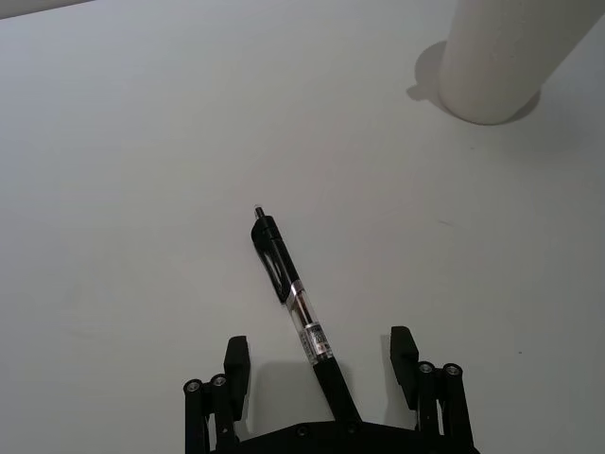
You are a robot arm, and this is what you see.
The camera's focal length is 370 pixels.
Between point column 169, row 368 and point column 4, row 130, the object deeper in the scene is point column 4, row 130.
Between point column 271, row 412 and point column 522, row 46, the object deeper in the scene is point column 522, row 46.
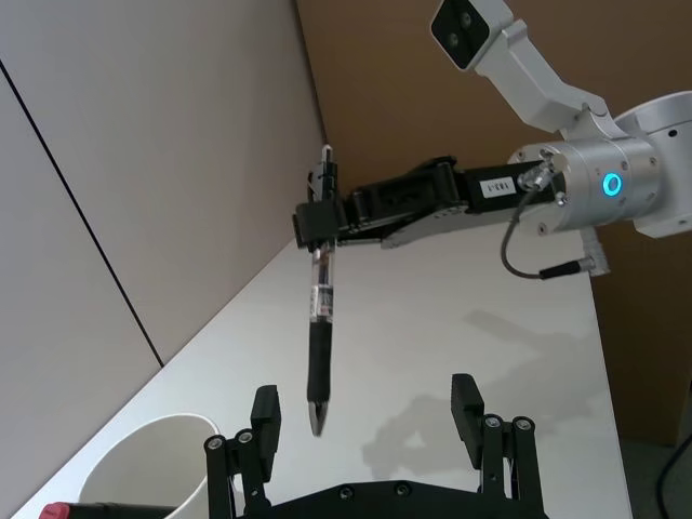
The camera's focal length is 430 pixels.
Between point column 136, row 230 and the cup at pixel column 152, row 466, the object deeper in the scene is point column 136, row 230.
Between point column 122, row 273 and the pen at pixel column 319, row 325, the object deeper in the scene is point column 122, row 273.
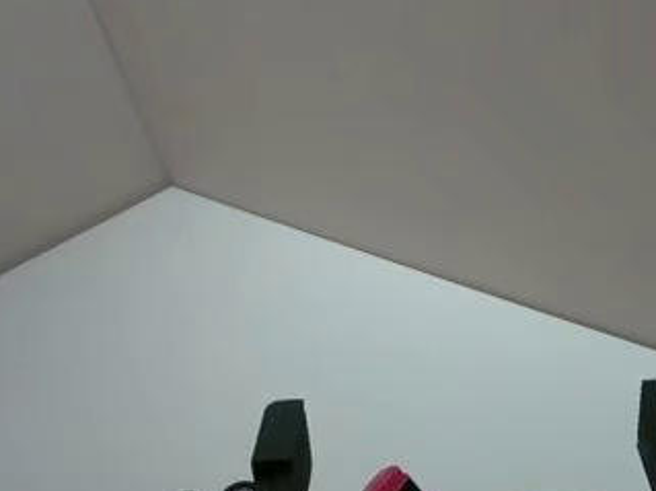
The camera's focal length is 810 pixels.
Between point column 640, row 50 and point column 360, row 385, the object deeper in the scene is point column 360, row 385.
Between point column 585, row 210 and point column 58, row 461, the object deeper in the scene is point column 58, row 461.
